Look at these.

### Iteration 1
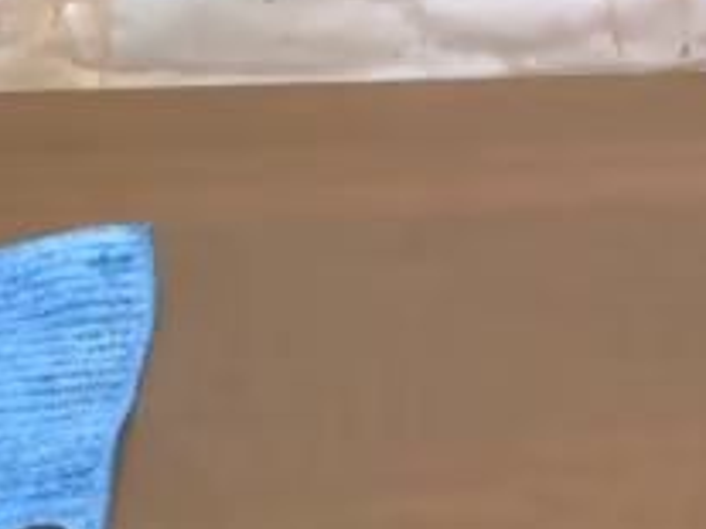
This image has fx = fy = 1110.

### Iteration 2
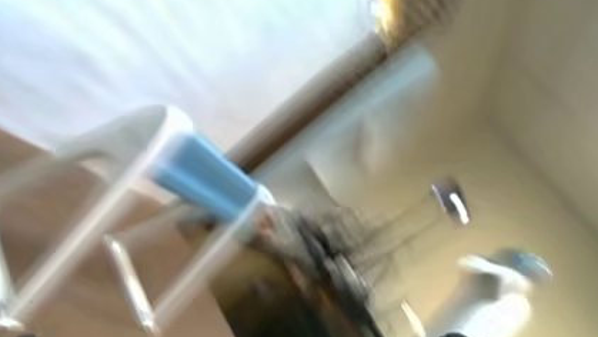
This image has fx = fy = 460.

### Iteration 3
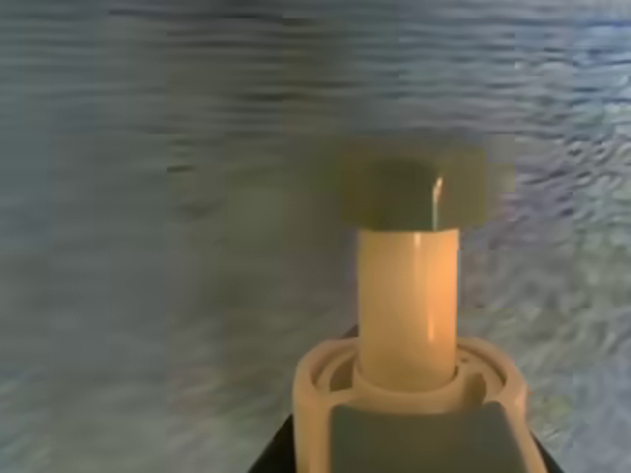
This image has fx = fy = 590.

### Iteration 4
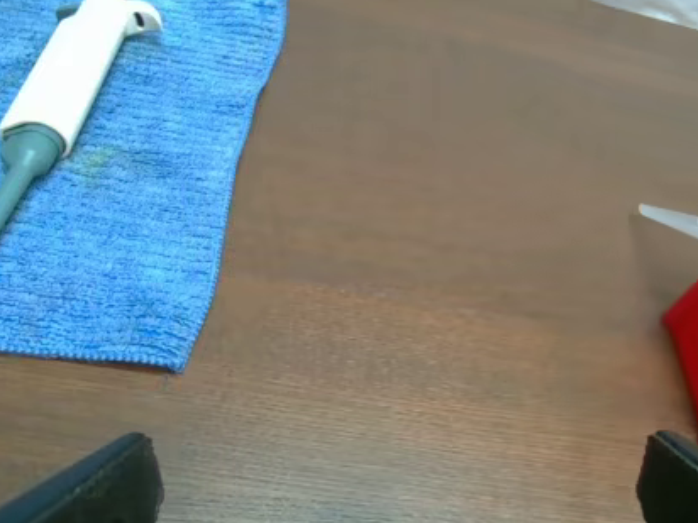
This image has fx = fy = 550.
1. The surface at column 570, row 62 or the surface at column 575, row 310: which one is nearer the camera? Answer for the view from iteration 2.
the surface at column 570, row 62
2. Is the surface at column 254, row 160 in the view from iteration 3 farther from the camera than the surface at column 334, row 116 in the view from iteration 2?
no
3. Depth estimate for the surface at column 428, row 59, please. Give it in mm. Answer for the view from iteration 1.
619 mm
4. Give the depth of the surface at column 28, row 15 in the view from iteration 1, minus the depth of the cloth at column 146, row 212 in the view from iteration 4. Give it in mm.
327 mm
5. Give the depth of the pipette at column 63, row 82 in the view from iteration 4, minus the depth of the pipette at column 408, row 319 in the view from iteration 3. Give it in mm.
209 mm
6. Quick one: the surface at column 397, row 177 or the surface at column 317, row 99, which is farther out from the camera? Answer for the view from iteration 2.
the surface at column 397, row 177
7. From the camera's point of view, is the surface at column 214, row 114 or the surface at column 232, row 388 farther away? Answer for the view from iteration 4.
the surface at column 214, row 114
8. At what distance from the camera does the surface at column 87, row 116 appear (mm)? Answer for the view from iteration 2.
754 mm
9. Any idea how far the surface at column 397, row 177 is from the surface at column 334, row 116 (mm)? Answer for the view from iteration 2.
2288 mm
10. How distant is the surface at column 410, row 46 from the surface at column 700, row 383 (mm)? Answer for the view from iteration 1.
295 mm
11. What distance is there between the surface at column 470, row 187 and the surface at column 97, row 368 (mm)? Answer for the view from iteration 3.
102 mm
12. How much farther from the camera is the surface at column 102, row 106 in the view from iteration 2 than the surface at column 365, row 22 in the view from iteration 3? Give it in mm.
642 mm
